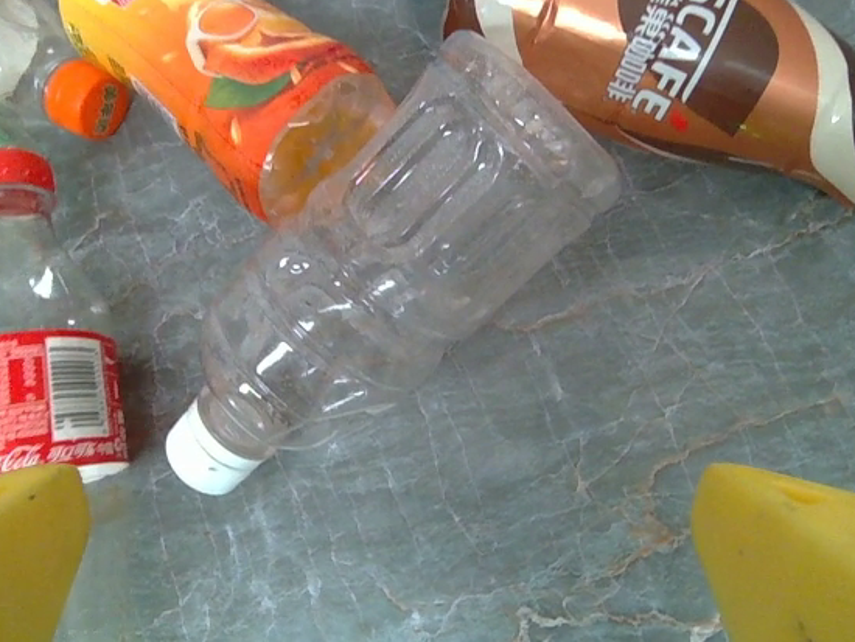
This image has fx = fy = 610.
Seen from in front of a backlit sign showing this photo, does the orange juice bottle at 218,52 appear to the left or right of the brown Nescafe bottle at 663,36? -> left
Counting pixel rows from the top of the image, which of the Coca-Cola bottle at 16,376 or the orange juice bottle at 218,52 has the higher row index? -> the Coca-Cola bottle
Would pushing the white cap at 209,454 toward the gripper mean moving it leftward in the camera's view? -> no
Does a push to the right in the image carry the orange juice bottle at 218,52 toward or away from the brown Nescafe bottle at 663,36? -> toward
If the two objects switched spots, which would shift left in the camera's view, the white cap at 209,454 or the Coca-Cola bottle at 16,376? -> the white cap
